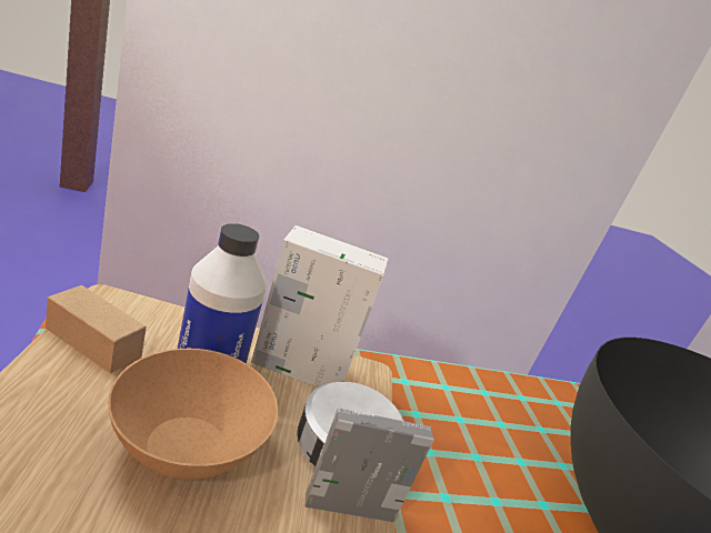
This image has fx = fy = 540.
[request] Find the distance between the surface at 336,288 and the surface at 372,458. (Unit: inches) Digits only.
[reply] 6
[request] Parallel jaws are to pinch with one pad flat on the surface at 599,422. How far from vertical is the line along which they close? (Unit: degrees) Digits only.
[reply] 86
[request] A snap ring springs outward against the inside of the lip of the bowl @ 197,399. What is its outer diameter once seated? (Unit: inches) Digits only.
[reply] 4
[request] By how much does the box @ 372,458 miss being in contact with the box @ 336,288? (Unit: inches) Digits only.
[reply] 5
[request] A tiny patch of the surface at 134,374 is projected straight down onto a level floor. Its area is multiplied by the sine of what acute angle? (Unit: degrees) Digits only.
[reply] 20
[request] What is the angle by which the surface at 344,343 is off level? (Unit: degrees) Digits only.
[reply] 90
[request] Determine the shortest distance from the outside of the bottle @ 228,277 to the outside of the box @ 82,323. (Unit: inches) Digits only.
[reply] 1
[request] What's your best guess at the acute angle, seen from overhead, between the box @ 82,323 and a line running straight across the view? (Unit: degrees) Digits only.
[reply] 28
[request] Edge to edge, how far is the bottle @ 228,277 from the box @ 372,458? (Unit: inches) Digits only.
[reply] 5
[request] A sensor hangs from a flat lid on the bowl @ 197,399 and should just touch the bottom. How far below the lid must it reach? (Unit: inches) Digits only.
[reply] 2
